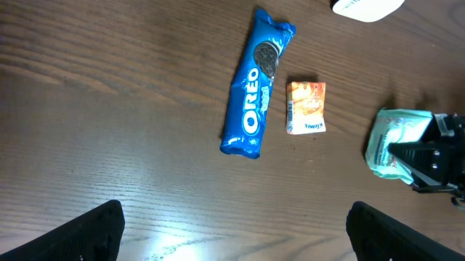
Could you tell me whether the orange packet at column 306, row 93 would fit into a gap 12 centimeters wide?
yep

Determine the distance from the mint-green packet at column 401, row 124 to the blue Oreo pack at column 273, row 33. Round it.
26 centimeters

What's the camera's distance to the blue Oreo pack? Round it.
31 centimeters

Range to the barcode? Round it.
34 centimeters

